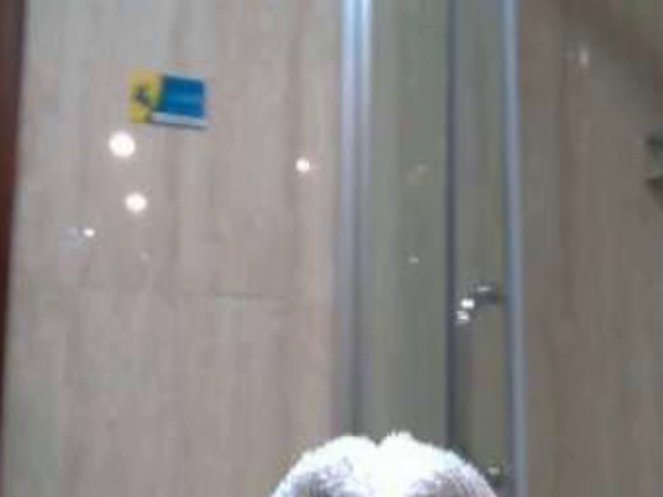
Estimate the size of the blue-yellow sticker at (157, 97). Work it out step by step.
Actual size ~ 11.8 cm
Edges: (130, 95), (204, 103)
Apparent size = sqrt((204 - 130)**2 + (103 - 95)**2) = 74 px
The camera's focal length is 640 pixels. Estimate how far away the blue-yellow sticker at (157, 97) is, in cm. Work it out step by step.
Distance = focal length * actual size / apparent size = 640 * 11.8 / 74 = 102.1 cm
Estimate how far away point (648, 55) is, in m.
1.342
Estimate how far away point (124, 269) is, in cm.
100.8
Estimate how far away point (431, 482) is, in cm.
18.2
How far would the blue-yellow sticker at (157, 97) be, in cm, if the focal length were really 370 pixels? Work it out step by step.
Distance = focal length * actual size / apparent size = 370 * 11.8 / 74 = 59.0 cm
